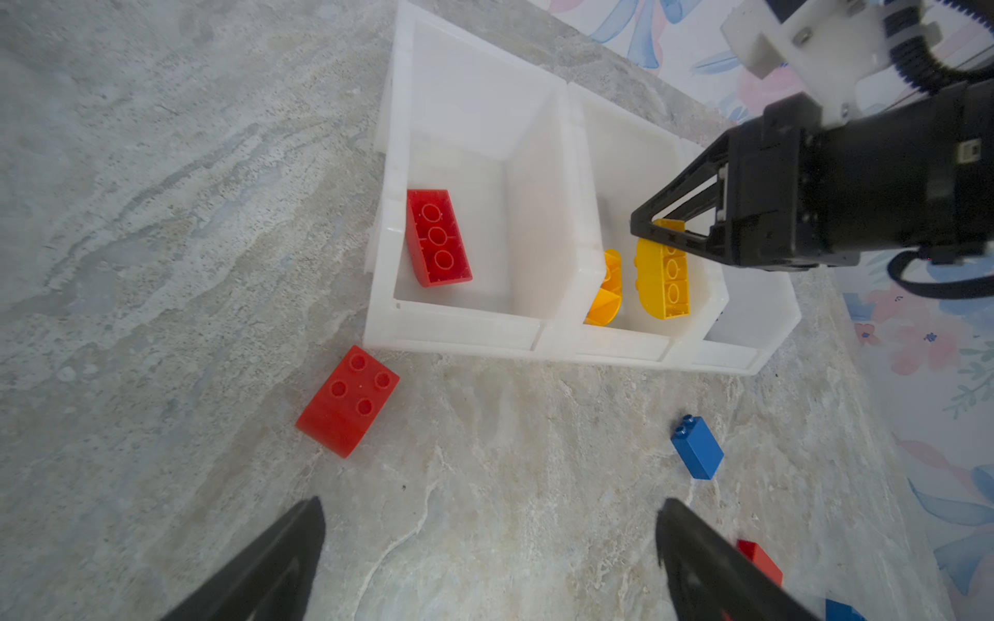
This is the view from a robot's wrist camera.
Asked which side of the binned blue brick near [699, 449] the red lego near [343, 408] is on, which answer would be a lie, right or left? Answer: right
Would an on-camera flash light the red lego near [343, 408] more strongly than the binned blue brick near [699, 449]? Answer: yes
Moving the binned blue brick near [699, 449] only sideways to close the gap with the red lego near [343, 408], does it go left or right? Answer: left
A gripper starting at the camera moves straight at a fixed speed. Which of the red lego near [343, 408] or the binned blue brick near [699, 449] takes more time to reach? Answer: the binned blue brick
